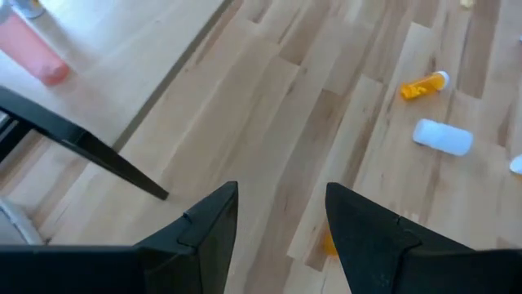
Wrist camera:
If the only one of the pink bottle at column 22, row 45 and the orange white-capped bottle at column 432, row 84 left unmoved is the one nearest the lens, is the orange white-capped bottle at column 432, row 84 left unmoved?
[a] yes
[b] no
b
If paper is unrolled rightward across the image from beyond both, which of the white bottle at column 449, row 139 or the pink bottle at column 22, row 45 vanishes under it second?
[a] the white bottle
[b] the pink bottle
a
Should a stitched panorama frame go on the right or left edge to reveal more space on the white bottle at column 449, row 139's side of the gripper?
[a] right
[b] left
a
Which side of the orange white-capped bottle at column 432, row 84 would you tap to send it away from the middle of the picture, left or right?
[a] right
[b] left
b
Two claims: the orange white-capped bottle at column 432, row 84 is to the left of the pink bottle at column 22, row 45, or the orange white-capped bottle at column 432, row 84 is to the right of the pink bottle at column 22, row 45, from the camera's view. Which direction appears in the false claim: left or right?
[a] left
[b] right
a
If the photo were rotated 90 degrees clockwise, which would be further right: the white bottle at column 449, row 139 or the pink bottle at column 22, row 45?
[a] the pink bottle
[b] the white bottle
a
